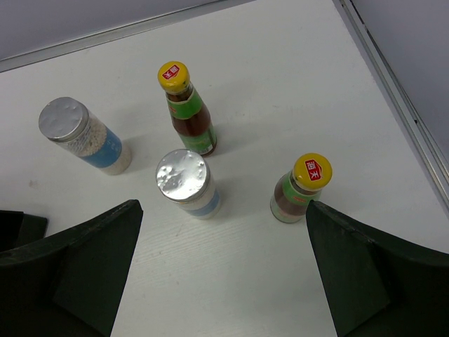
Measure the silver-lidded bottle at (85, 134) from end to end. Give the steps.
True size ≈ 15.3 cm
Edges: (44, 107), (129, 164)
Size in the image = √((129 - 44)² + (164 - 107)²) = 102 px
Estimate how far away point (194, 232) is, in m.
0.418
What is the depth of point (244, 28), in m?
0.528
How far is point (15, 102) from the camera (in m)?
0.525
